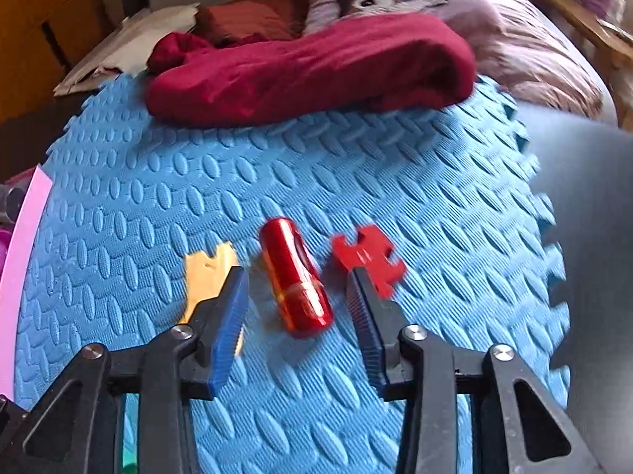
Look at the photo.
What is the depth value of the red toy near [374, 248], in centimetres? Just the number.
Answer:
17.0
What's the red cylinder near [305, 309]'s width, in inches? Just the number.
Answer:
1.0
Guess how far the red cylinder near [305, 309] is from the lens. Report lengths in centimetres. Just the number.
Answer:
14.7
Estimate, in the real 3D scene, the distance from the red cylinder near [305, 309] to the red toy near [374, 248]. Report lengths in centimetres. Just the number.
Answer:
5.4
